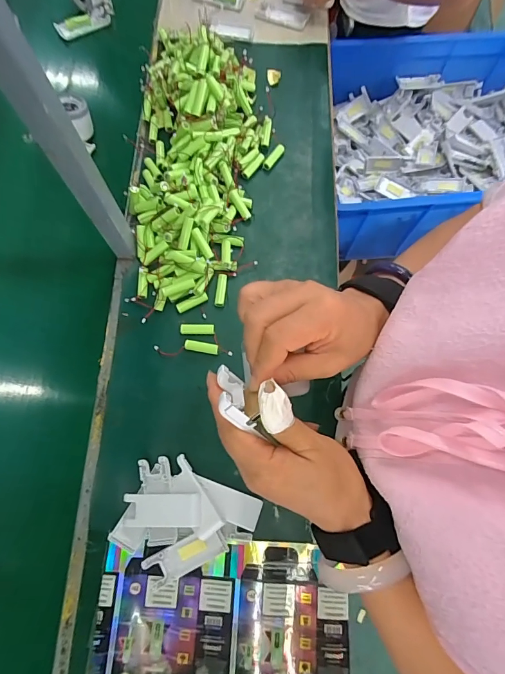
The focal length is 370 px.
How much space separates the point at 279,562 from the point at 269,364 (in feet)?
1.159

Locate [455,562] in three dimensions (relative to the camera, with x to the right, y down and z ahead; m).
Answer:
(0.103, 0.115, 0.183)

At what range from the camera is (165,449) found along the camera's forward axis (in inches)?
20.04

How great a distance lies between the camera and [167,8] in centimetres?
78.7

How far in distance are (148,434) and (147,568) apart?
0.166m

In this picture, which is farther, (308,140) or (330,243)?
(308,140)

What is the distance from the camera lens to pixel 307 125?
0.673m

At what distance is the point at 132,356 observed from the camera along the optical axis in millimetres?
559

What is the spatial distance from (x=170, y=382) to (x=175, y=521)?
0.184 meters

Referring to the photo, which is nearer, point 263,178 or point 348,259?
point 263,178

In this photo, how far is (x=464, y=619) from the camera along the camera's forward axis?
0.578 feet

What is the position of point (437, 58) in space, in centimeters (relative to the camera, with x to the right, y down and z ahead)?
(40.3, -60.6, 81.7)

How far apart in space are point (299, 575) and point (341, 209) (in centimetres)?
59.4

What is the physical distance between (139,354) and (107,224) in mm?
188

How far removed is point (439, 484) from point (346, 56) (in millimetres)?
911

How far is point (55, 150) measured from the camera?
395 mm

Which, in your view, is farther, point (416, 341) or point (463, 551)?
point (416, 341)

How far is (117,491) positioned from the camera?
19.34 inches

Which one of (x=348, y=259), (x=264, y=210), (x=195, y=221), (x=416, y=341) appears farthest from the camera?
(x=348, y=259)

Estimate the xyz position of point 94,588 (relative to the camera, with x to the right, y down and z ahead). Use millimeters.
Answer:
(-200, 317, 468)

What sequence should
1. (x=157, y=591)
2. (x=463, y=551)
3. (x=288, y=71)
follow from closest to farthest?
1. (x=463, y=551)
2. (x=157, y=591)
3. (x=288, y=71)

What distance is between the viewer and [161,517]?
18.48 inches

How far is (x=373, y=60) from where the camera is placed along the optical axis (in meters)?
0.818
